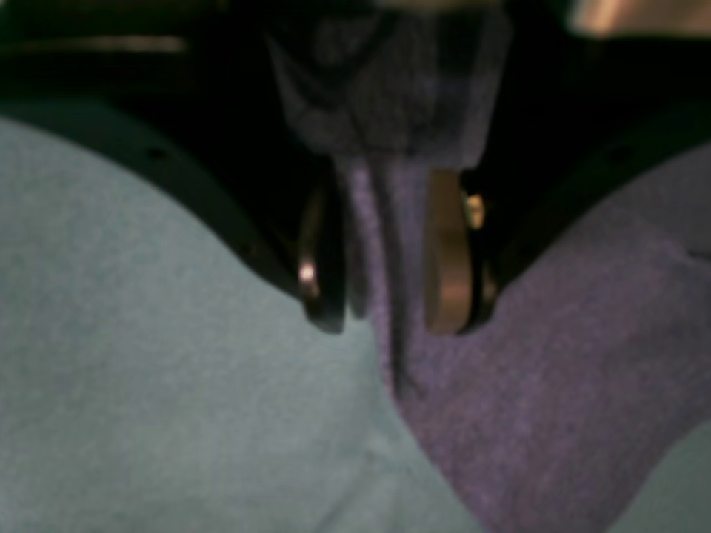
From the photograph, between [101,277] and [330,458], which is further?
[330,458]

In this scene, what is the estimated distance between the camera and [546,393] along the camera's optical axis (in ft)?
0.526

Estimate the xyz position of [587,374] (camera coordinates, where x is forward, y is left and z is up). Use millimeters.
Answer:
(165, -100, -47)

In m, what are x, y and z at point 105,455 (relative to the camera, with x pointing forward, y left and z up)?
(0.110, 0.064, -0.049)

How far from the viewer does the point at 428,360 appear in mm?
139

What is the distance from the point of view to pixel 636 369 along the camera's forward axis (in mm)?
174

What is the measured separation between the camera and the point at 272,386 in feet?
0.401

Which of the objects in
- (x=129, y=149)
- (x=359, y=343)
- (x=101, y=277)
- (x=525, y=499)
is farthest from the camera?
(x=525, y=499)

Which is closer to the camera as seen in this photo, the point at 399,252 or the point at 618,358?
the point at 399,252

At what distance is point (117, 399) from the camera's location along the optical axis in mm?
109

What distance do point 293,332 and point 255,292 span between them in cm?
1.7

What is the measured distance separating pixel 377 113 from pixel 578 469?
17.2 cm

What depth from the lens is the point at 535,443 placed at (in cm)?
16.1

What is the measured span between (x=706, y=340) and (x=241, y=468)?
21.8cm

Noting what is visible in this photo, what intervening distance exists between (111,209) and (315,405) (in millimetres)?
78

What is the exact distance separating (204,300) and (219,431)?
3.9 centimetres

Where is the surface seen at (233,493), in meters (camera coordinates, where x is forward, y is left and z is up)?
(0.122, 0.036, -0.067)

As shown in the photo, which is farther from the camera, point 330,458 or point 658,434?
point 658,434

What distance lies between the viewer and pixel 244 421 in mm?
121

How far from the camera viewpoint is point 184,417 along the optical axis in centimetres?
11.5

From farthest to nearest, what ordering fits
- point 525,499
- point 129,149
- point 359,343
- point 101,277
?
point 525,499 → point 359,343 → point 101,277 → point 129,149

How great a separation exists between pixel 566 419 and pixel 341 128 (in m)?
0.151

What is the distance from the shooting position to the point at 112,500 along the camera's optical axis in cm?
11.1
